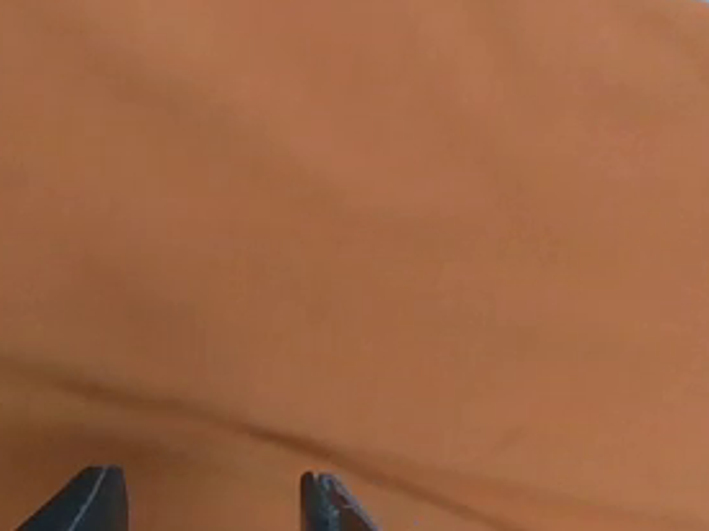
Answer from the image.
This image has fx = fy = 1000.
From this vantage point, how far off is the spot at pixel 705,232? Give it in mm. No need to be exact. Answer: 225 millimeters
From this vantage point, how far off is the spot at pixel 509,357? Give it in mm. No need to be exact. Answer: 208 millimeters
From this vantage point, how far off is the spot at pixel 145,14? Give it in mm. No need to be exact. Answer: 173 millimeters
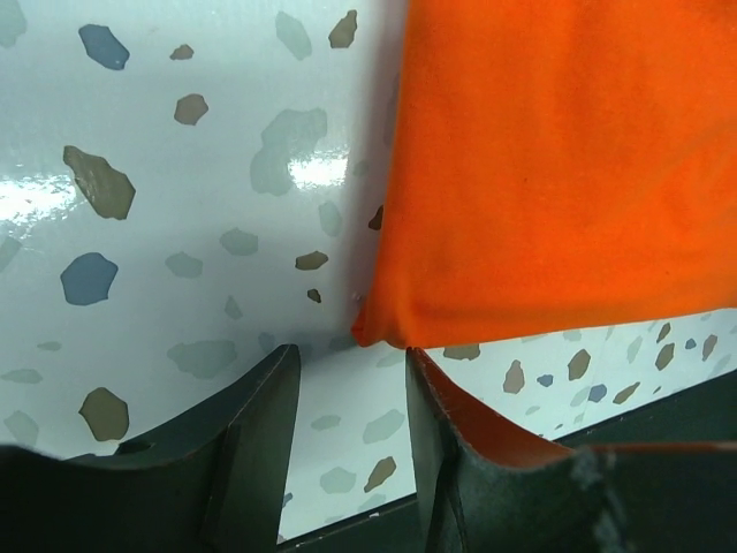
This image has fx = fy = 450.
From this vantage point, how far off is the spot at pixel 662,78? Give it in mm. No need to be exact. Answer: 151 millimeters
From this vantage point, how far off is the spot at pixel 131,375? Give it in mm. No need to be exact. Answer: 133 millimeters
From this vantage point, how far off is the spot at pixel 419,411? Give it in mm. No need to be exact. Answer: 103 millimeters
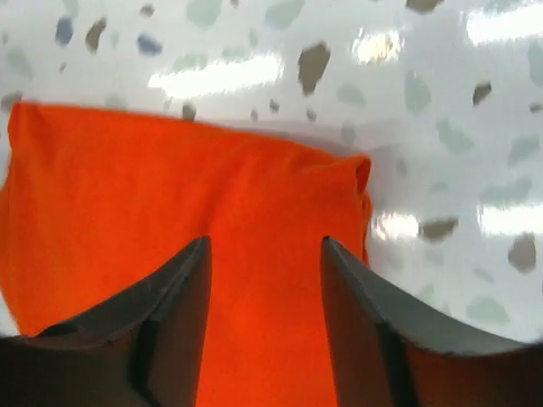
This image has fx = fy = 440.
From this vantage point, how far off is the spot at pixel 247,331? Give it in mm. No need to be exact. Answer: 237 millimeters
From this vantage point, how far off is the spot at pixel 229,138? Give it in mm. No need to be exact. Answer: 226 millimeters
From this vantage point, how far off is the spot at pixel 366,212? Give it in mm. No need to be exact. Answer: 222 millimeters
